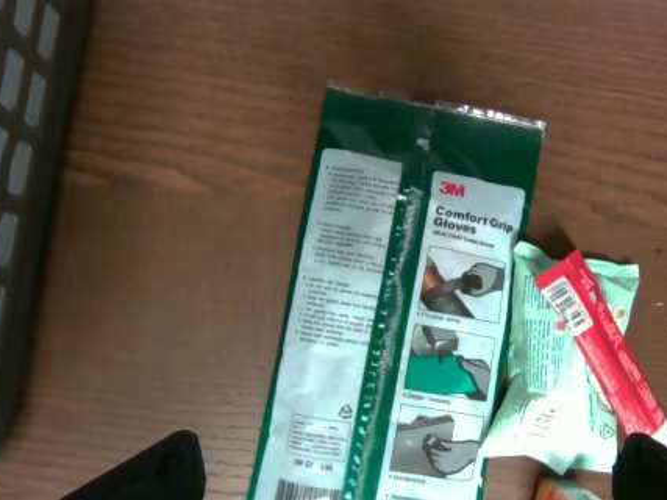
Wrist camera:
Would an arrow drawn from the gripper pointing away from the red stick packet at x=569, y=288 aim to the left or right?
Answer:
Left.
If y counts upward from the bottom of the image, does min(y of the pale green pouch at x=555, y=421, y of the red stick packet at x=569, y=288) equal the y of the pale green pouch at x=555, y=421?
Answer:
Yes.
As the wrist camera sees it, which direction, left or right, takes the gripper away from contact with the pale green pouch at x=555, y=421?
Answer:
Left.
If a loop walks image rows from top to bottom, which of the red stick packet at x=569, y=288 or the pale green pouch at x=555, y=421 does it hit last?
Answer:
The pale green pouch.
